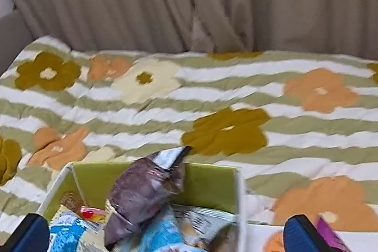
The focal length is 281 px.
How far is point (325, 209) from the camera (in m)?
0.591
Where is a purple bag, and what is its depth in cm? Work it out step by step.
Position in the image: (144, 188)
Endpoints: (123, 171), (160, 210)
Apparent size = √((160 − 123)² + (210 − 171)²) = 54 px
True size ≈ 6.3 cm
Distance = focal length × true size ÷ apparent size = 281 × 6.3 ÷ 54 = 32.8 cm
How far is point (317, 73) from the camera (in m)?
0.988
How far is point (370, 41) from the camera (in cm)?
109.2
